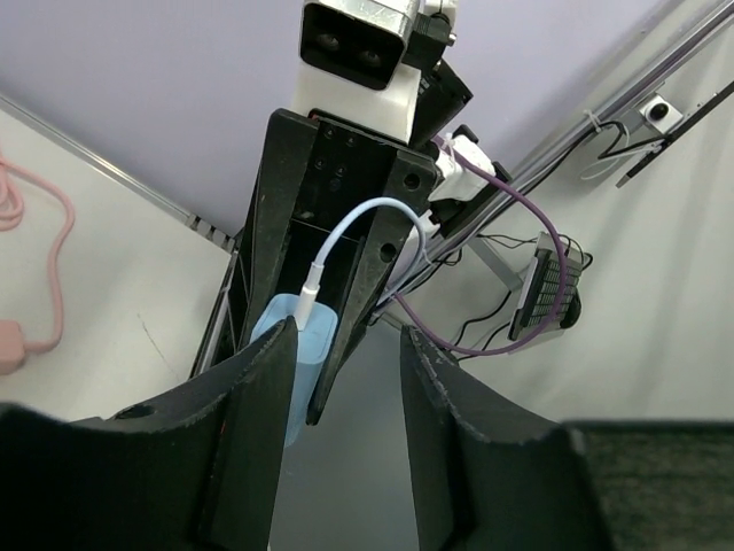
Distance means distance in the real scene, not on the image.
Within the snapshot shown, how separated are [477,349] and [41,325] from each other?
0.97 m

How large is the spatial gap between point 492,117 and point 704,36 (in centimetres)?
30.4

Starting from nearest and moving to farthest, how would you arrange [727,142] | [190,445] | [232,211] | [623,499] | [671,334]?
[623,499] → [190,445] → [232,211] → [727,142] → [671,334]

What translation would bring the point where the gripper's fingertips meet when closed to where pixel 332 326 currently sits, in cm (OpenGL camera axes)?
(-0.7, -0.1, -2.4)

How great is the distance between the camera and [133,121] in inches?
27.51

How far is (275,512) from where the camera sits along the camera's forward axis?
50.6cm

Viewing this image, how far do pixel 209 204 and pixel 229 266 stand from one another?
0.14 metres

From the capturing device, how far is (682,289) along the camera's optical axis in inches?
42.74

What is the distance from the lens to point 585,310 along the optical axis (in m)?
1.14

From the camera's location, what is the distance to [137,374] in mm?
497

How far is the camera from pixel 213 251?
2.400 ft

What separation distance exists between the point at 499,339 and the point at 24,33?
110.0cm

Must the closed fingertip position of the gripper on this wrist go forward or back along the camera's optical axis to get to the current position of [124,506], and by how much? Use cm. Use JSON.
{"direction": "back", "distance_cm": 9.6}

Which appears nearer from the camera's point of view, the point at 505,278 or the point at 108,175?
the point at 108,175

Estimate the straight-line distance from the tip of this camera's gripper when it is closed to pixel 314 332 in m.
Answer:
0.02

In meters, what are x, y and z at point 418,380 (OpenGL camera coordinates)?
(0.012, -0.024, -0.104)

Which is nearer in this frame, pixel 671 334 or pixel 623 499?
pixel 623 499

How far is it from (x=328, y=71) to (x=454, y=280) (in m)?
0.87

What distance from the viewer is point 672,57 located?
2.124ft

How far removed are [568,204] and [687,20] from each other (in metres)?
0.36

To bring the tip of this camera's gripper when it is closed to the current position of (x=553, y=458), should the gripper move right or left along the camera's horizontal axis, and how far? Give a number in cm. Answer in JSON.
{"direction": "right", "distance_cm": 2.2}

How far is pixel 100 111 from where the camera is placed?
0.69m

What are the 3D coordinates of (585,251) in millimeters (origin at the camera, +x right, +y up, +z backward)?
(499, 60, -1013)

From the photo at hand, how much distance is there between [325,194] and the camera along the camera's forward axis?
0.21 metres

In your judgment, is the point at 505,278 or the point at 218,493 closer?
the point at 218,493

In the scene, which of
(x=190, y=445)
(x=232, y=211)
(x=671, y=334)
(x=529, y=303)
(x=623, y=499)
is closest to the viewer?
(x=623, y=499)

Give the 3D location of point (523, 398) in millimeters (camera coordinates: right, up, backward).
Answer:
(479, -364, -1355)
